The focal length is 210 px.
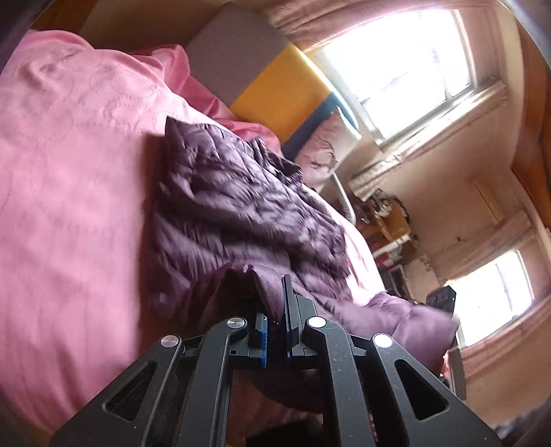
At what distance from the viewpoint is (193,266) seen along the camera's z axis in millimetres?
197

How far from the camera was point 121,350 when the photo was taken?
0.126m

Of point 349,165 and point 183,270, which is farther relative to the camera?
point 349,165

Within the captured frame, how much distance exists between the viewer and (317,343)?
7.2 cm

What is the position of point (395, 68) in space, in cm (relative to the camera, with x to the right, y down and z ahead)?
(94.2, -126.6, 109.6)

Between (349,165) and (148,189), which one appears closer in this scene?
(148,189)

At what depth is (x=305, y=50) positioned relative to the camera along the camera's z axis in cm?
85.6

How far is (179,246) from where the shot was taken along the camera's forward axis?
0.196 meters

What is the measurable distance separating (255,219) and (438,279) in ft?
10.773

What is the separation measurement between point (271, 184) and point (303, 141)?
899mm

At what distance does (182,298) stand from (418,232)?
3407 millimetres

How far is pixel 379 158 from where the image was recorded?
177.3 centimetres

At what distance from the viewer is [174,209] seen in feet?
0.711

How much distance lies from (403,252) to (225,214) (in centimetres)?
322.8

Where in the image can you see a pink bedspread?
(69, 193)

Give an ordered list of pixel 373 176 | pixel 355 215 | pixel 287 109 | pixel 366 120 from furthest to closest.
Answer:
pixel 355 215 → pixel 373 176 → pixel 366 120 → pixel 287 109

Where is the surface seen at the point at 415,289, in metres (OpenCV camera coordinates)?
(2.058, 0.861, 2.560)

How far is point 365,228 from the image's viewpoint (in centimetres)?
204.0

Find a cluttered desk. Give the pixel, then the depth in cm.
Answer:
(386, 210), 214.8 cm
